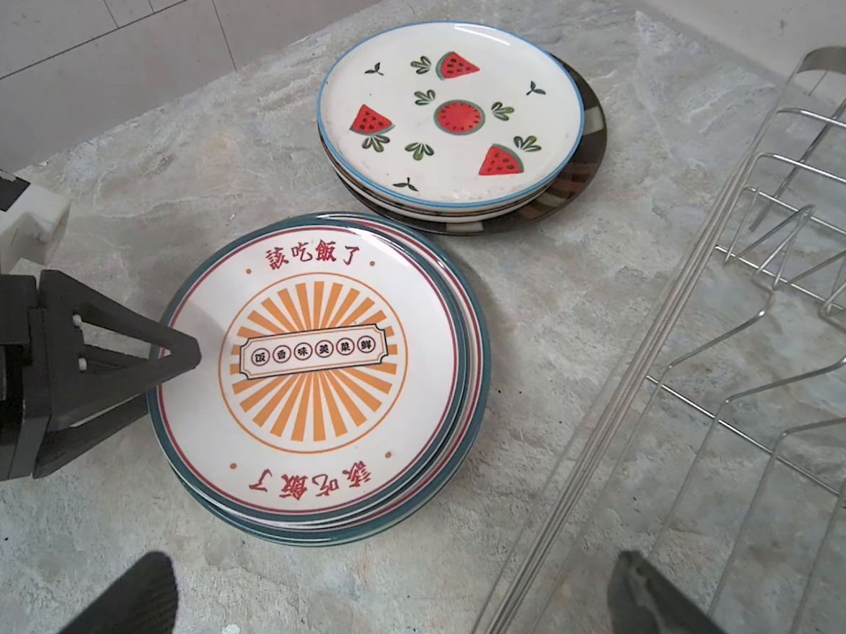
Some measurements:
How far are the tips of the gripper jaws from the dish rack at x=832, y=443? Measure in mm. The gap is 321 mm.
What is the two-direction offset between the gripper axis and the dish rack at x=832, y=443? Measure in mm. To line the gripper up with the dish rack at x=832, y=443 in its own frame, it should move 264 mm to the right and 103 mm down.
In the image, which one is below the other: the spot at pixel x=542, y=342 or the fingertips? The fingertips appear below the spot at pixel x=542, y=342 in the image.
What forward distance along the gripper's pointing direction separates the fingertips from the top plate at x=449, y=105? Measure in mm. 360 mm more.
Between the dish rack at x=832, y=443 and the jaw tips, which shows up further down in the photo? The jaw tips are further down in the photo.
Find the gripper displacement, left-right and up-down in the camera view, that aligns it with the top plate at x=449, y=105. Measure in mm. The move is 63 mm to the right and 46 mm up.
